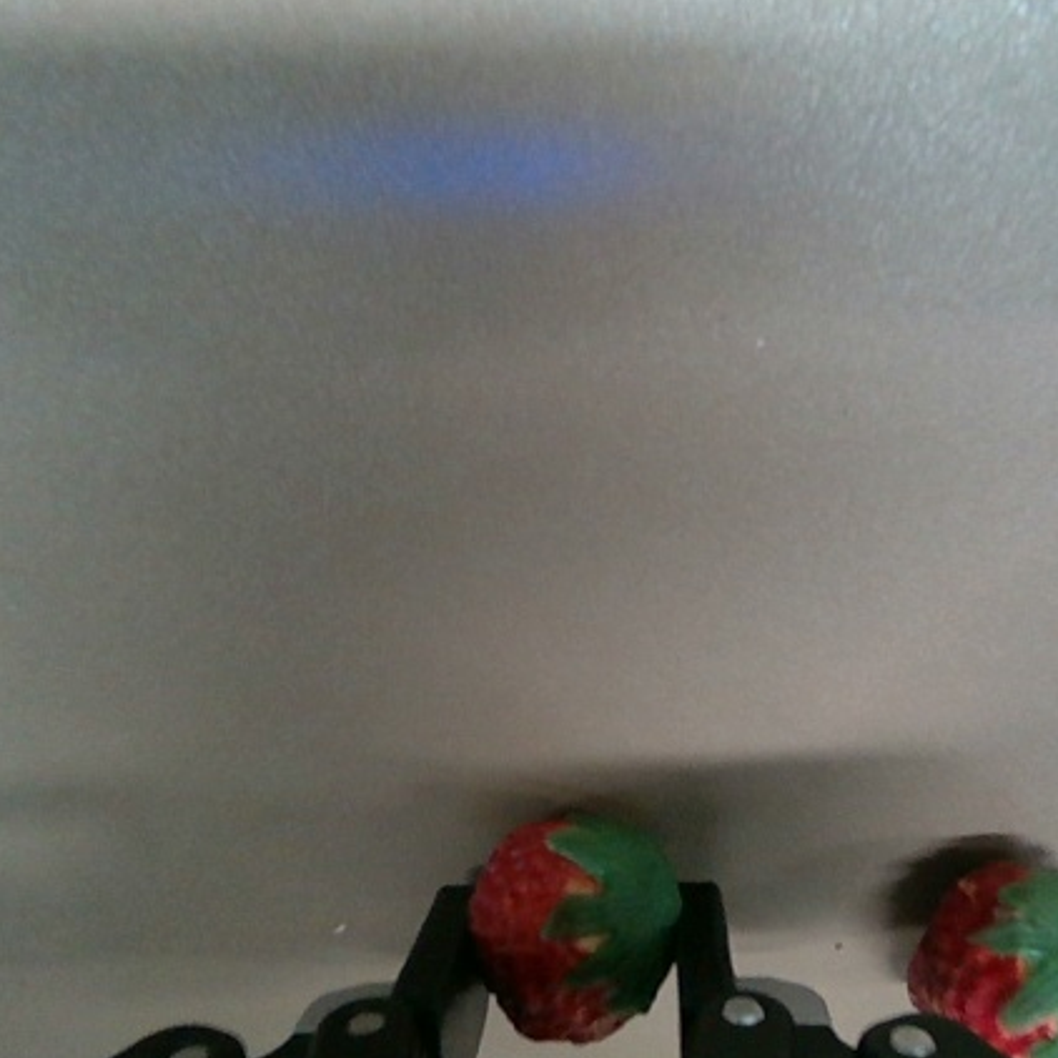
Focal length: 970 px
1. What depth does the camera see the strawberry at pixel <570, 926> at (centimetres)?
13.5 centimetres
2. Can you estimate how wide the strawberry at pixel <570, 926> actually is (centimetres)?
3.0 centimetres
